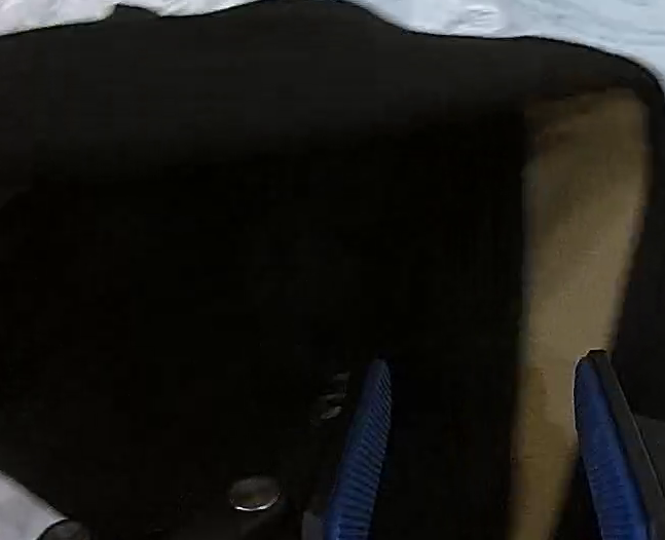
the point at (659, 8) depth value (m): 0.236
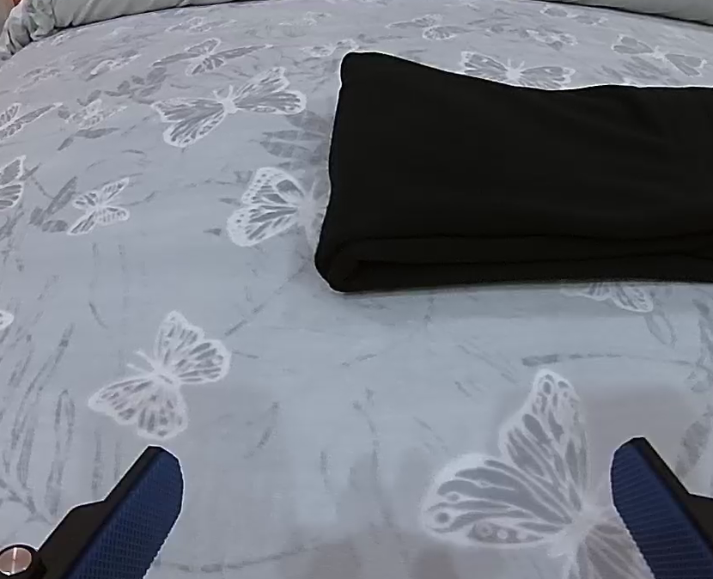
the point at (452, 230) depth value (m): 0.272
